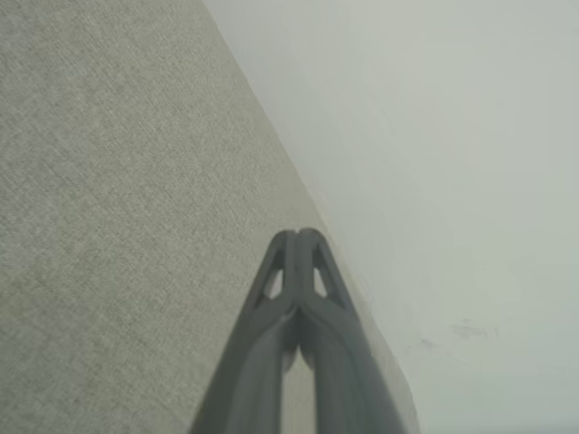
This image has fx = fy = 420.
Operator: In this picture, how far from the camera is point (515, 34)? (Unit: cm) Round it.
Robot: ~46 cm
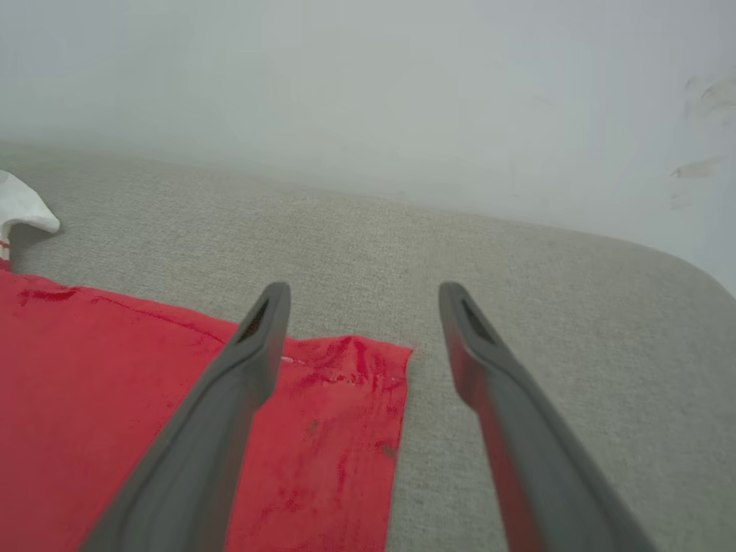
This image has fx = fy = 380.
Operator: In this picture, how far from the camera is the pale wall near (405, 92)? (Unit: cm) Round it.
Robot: ~46 cm
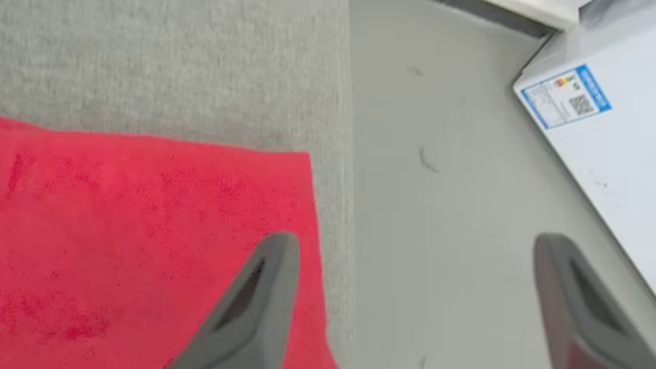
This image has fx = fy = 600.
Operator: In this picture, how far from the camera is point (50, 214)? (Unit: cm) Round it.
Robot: ~18 cm
